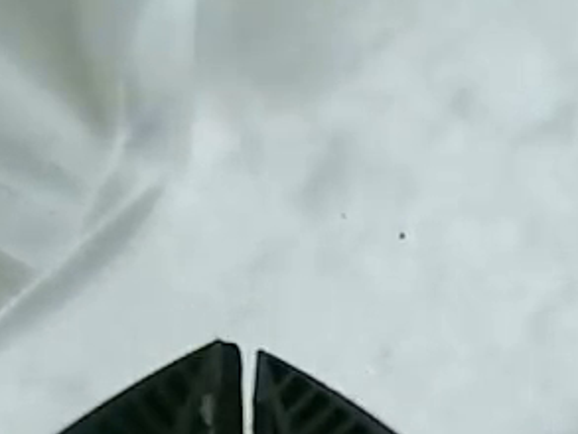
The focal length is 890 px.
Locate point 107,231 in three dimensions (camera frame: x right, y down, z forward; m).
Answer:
(-0.032, 0.003, 0.159)

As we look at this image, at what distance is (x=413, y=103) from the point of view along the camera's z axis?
0.136 m

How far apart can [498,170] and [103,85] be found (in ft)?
0.209

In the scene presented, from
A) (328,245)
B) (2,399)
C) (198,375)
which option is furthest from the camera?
(2,399)

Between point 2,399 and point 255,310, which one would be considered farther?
point 2,399

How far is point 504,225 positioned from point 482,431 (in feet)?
0.159

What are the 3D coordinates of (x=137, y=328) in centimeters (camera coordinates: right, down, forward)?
(-2.9, 2.2, 17.1)

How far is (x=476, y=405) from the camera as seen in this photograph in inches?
6.64

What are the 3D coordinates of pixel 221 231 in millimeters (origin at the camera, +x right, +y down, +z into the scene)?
(-12, 3, 155)

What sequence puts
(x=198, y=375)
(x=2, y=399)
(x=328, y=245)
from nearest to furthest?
(x=198, y=375)
(x=328, y=245)
(x=2, y=399)

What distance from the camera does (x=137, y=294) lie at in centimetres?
16.6

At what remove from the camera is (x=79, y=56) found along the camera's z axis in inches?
5.52

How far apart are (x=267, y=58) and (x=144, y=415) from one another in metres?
0.056

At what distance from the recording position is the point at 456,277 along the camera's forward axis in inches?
6.00

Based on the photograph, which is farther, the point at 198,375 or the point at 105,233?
the point at 105,233

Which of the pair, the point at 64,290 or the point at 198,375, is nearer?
the point at 198,375

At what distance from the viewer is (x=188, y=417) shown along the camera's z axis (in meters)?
0.115

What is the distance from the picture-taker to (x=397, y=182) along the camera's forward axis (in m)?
0.144

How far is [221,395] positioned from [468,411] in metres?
0.064

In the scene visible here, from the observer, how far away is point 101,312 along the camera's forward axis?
17.0 cm

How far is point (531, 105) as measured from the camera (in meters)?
0.133

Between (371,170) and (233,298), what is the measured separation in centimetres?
3.8

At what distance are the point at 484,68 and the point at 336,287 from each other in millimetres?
48
